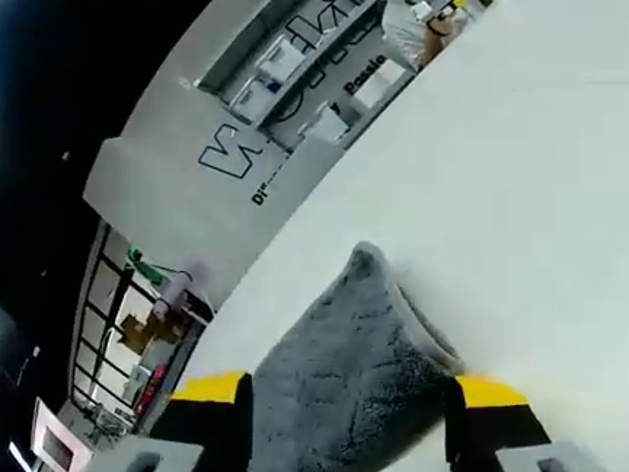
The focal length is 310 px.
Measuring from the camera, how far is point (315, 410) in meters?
0.15

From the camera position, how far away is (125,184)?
8.680 feet

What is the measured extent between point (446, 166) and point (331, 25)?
2654 mm

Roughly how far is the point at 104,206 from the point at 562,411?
3.48 meters

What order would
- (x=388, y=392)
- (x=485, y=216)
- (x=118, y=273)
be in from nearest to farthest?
(x=388, y=392) → (x=485, y=216) → (x=118, y=273)

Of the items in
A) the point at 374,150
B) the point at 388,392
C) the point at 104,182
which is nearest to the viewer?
the point at 388,392

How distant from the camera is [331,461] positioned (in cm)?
11.9

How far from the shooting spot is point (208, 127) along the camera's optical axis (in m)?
2.57

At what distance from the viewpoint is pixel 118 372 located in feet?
14.04

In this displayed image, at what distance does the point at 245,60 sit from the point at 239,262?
73.79 inches

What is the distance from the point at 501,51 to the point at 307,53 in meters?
2.41

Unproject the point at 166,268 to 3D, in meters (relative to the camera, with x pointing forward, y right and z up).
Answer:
(2.556, -1.345, -0.296)

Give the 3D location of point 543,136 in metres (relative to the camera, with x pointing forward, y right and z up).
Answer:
(0.159, 0.154, 0.069)

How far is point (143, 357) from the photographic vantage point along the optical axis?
99.00 inches

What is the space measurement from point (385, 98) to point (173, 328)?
2726mm

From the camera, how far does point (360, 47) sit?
2.30m

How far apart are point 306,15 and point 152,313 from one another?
123.55 inches

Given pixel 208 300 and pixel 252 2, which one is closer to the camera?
pixel 252 2

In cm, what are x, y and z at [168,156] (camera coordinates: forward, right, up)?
(263.4, -141.1, 73.9)

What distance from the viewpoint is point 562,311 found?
0.292ft

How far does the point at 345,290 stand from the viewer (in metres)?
0.21
